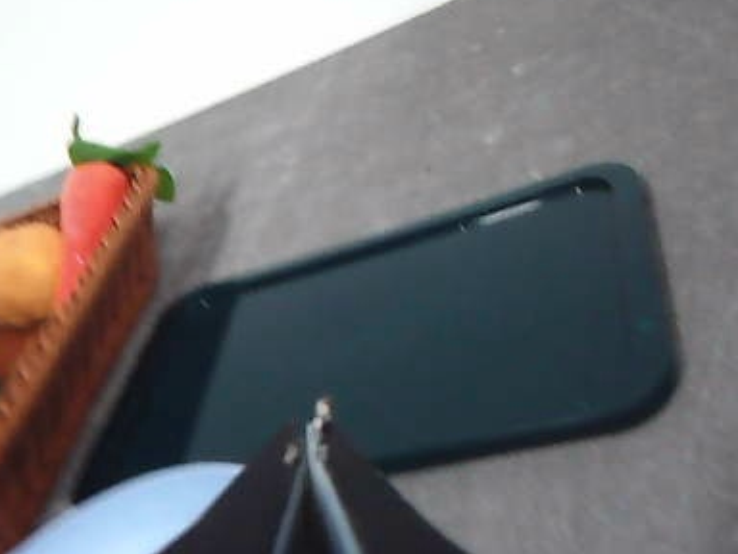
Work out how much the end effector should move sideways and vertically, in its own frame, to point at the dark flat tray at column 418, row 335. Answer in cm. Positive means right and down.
(4.9, 8.8)
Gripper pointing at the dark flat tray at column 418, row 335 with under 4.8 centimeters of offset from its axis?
No.
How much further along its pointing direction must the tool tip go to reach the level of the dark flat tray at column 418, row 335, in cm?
22.7
